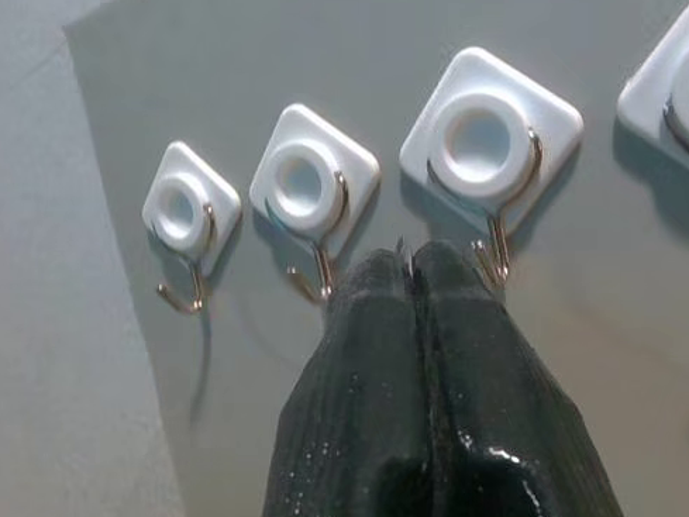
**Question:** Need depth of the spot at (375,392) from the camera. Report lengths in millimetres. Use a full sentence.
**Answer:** The range from the camera to the spot at (375,392) is 63 millimetres.

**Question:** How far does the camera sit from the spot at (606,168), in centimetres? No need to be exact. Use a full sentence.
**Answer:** The range from the camera to the spot at (606,168) is 13 centimetres.

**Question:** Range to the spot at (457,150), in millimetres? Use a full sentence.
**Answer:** The range from the camera to the spot at (457,150) is 149 millimetres.

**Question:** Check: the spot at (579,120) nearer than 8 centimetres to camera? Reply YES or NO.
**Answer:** NO

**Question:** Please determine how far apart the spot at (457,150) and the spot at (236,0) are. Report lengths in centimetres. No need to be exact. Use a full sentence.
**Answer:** The real-world distance between the spot at (457,150) and the spot at (236,0) is approximately 10 centimetres.

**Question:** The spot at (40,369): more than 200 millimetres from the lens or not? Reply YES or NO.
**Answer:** YES

